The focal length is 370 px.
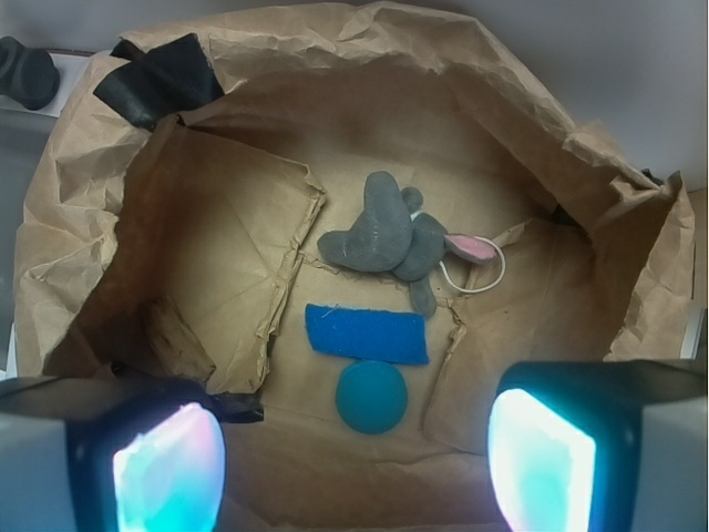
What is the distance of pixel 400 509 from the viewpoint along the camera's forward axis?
21.1 centimetres

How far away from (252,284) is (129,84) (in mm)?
126

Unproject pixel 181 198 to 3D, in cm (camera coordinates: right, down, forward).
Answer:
(-9.6, -4.5, 22.2)

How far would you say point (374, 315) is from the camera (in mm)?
205

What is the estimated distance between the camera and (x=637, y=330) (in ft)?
0.39

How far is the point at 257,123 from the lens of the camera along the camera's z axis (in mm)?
217

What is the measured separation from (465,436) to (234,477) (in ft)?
0.46

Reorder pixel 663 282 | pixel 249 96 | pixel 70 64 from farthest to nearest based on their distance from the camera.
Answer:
pixel 70 64 → pixel 249 96 → pixel 663 282

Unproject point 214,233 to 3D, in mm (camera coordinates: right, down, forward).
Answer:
(-75, -23, 221)

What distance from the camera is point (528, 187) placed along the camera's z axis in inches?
8.34

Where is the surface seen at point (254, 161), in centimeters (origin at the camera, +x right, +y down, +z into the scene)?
(-5.0, -6.6, 21.9)

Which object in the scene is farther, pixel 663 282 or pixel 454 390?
pixel 454 390

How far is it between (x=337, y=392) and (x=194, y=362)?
0.08m

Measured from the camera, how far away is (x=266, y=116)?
0.21m

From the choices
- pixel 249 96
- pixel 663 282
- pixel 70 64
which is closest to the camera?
pixel 663 282

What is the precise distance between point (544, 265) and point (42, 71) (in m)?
0.35

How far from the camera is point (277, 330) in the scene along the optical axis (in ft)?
0.72

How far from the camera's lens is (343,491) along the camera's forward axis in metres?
0.21

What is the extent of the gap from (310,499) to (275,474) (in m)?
0.03

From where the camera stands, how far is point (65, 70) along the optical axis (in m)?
0.24

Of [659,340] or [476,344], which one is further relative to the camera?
[476,344]

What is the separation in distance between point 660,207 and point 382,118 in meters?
0.14

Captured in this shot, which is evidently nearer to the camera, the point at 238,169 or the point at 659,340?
the point at 659,340
